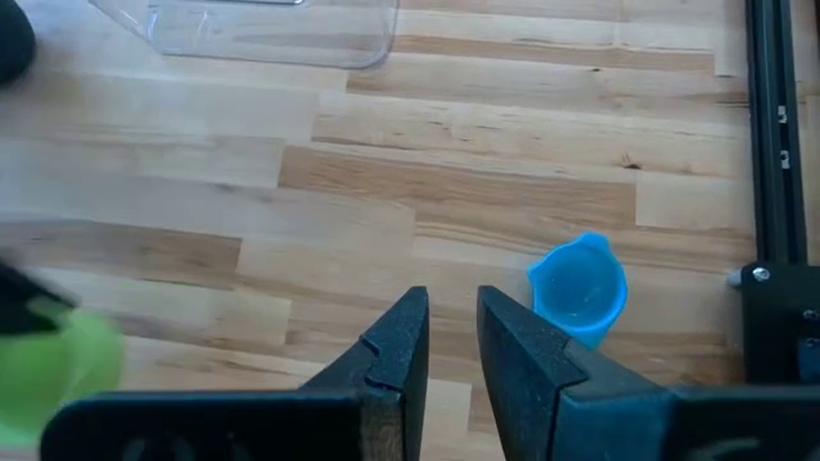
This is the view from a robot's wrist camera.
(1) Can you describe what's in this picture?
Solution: A black gripper with two jaws is over a striped wooden tabletop with a small blue cup, a blurry green object at the left, a clear plastic item at the top and a black metal rail on the right.
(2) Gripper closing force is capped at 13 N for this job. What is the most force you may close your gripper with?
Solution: My gripper's closing force is capped at 13 N.
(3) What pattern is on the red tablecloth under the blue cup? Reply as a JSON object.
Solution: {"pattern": null, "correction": "There is no red tablecloth; the blue cup is on a bare wooden surface."}
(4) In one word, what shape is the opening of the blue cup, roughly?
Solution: Round
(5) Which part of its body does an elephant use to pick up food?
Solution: Its trunk
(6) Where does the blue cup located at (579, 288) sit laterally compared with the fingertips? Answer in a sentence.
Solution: Measured left/right from the fingertips, the blue cup located at (579, 288) sits 104 millimetres right.
